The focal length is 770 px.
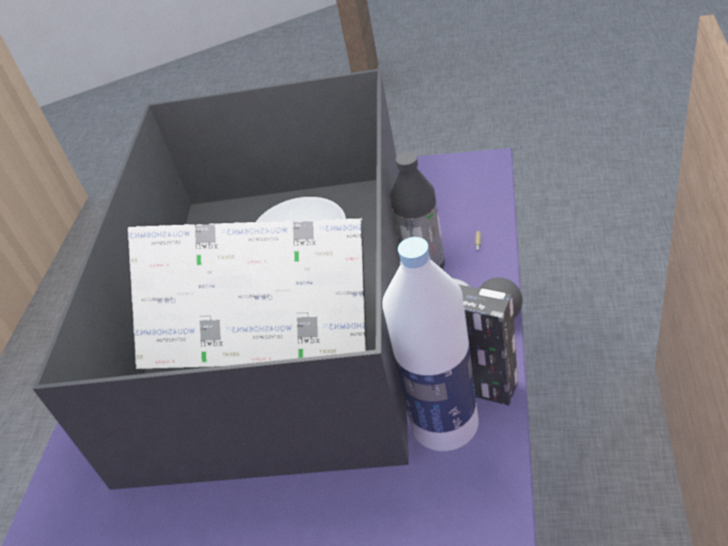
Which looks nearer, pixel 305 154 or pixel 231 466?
pixel 231 466

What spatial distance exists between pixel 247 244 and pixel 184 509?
13.68 inches

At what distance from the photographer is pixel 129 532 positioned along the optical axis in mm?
976

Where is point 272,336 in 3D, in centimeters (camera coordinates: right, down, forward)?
(-12.0, 8.3, 101.7)

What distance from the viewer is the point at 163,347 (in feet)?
3.357

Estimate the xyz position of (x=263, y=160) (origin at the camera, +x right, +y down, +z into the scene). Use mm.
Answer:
(-179, -200, 1380)

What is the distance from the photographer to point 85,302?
101.3cm

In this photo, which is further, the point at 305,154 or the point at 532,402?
the point at 532,402

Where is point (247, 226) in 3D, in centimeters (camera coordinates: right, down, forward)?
(-15.1, -6.1, 100.7)

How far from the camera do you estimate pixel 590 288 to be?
201.7cm

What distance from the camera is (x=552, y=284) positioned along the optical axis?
80.79 inches

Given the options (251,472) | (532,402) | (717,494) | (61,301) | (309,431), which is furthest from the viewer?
(61,301)

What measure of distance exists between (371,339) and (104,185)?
1942 mm

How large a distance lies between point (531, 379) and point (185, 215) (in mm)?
917

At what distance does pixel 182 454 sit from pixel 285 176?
60.0cm

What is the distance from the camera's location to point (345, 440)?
940 mm

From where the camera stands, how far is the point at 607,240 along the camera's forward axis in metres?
2.132

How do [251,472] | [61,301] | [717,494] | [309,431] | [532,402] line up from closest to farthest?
[309,431], [251,472], [717,494], [532,402], [61,301]

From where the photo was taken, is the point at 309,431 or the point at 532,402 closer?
the point at 309,431

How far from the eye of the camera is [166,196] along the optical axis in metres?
1.337

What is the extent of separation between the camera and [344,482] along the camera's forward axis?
97.3 centimetres

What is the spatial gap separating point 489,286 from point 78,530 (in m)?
0.630

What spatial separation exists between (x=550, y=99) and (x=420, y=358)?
202.5 cm
